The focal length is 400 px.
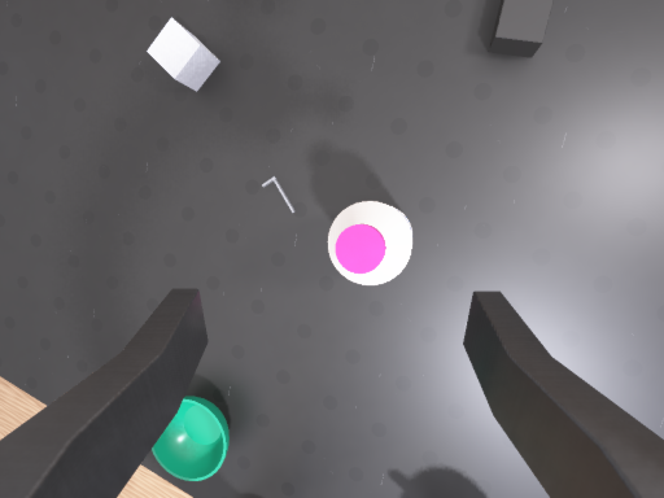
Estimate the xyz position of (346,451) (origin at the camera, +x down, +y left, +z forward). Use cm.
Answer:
(21.8, -1.6, 42.6)

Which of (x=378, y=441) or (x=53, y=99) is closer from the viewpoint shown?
(x=378, y=441)

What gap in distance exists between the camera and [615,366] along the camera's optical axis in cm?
36.6

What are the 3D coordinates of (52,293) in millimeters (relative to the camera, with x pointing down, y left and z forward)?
(55, 343, 487)

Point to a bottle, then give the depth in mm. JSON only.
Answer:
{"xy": [368, 243], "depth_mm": 236}

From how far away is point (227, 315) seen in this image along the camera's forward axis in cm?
44.1

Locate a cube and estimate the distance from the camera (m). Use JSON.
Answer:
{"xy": [183, 55], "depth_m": 0.383}

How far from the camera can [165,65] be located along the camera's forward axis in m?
0.39

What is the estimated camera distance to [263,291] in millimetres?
430

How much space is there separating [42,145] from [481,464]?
23.84 inches

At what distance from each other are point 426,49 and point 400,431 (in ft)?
1.25

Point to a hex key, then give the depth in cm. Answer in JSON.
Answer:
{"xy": [280, 189], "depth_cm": 41.3}

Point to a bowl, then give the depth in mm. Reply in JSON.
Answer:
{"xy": [193, 441], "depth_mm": 458}

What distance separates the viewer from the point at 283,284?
425 mm

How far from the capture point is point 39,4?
17.99 inches

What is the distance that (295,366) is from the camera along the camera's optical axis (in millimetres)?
430

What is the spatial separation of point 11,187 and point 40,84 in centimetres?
13.0

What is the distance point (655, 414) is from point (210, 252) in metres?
0.46

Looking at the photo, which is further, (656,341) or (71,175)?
(71,175)

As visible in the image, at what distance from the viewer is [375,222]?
0.852ft
